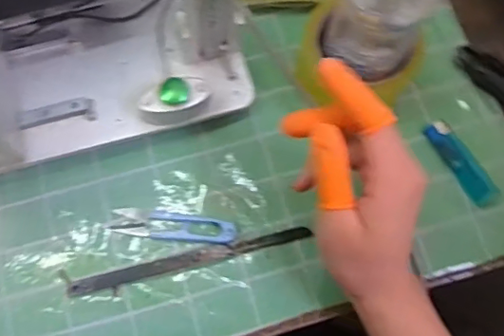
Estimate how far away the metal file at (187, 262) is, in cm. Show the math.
Edges: (66, 288), (312, 234)
True size ≈ 20.4 cm
Apparent size = √((312 − 66)² + (288 − 234)²) = 252 px
Focal length ≈ 540 px
Distance from the camera = focal length × true size ÷ apparent size = 540 × 20.4 ÷ 252 = 43.7 cm
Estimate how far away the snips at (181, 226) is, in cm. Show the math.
Edges: (113, 221), (238, 232)
True size ≈ 10.3 cm
Apparent size = √((238 − 113)² + (232 − 221)²) = 125 px
Distance from the camera = focal length × true size ÷ apparent size = 540 × 10.3 ÷ 125 = 44.5 cm
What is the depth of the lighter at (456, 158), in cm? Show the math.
Edges: (432, 122), (491, 204)
True size ≈ 8.4 cm
Apparent size = √((491 − 432)² + (204 − 122)²) = 101 px
Distance from the camera = focal length × true size ÷ apparent size = 540 × 8.4 ÷ 101 = 44.9 cm
